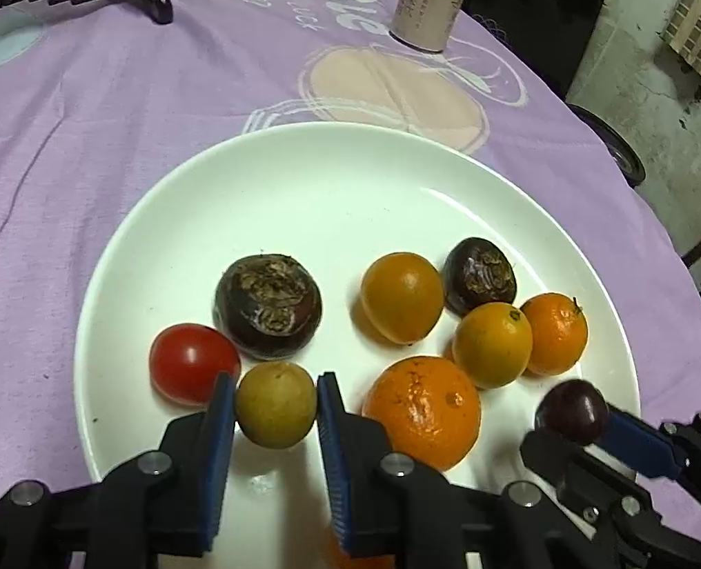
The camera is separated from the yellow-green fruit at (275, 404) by 10.7 cm.
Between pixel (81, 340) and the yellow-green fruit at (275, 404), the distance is 7.0 cm.
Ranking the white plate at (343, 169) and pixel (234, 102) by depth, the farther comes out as pixel (234, 102).
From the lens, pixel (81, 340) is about 11.8 cm away.
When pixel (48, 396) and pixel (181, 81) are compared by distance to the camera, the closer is pixel (48, 396).
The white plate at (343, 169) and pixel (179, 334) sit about 13.2 cm from each other.
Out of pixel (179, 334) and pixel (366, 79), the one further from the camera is pixel (366, 79).
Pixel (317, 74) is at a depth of 31.2 cm.
